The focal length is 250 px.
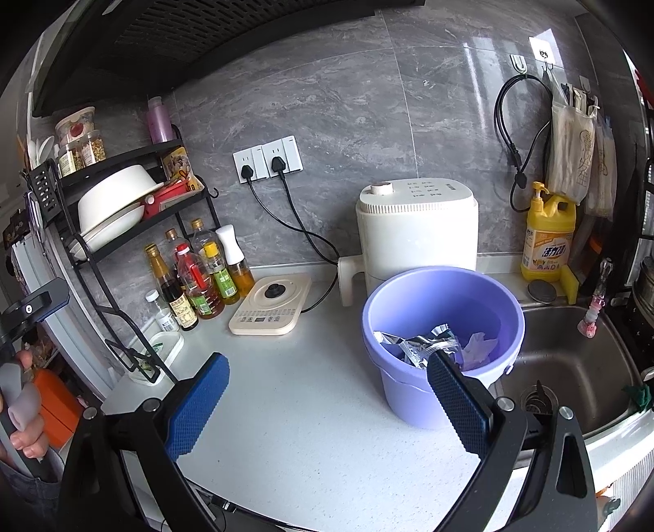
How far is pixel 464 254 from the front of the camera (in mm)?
332

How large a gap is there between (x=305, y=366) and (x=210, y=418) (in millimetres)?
204

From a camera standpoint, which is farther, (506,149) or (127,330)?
(127,330)

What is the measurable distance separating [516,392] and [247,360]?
0.502m

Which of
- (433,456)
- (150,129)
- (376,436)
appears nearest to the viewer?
(433,456)

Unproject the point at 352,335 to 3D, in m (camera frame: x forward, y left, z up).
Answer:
(0.483, -0.051, -0.107)

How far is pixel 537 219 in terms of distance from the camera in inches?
15.16

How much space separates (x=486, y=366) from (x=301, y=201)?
52.5cm

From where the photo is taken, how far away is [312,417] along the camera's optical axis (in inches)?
13.60

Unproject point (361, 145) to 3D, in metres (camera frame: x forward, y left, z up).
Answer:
(0.481, -0.073, 0.290)

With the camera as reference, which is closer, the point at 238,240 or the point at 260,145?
the point at 260,145

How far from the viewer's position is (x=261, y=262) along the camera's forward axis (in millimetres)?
717

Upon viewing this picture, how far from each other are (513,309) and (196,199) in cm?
69.4

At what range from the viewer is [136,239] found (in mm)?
538

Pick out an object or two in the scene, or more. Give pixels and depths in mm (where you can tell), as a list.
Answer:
- white counter (311, 426): 332 mm
- cream induction plate (272, 309): 568 mm
- purple bucket (413, 393)
- black dish rack (131, 237): 382 mm
- white tissue (476, 346): 280 mm
- steel sink (572, 360)

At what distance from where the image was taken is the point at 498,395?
285mm

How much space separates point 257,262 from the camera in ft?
2.363

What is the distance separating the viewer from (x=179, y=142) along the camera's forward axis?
51.9 centimetres
